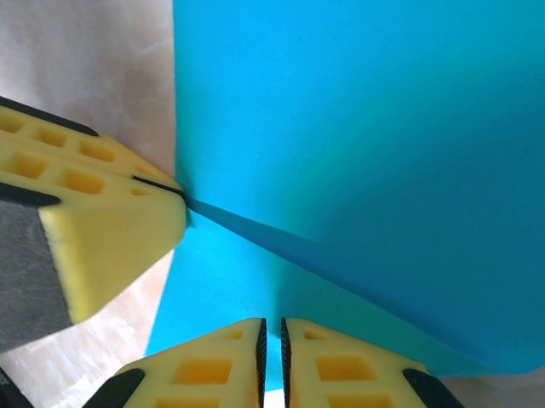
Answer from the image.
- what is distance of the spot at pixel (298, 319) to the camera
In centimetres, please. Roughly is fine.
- 9 cm.
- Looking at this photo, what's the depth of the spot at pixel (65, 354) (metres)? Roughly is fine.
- That's 0.22 m.
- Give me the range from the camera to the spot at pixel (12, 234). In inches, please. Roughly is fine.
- 3 in from the camera.
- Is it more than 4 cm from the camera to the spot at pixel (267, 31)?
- yes
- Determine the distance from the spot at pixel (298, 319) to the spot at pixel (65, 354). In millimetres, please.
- Around 212 mm.
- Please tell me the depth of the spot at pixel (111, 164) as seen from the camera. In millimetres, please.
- The depth is 95 mm.
